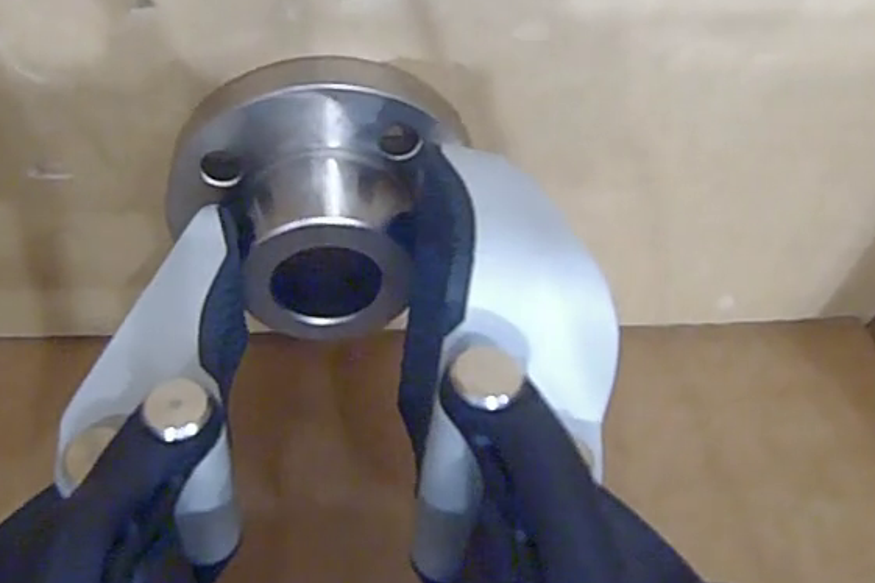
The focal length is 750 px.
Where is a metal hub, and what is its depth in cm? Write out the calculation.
Position in the image: (315, 147)
Endpoints: (257, 318), (349, 60)
Apparent size = sqrt((349 - 257)**2 + (318 - 60)**2) = 274 px
Physical size ~ 4.6 cm
Distance from the camera = focal length * physical size / apparent size = 750 * 4.6 / 274 = 12.6 cm
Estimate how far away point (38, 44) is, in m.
0.12
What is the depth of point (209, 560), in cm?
9.0
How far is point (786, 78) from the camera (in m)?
0.12
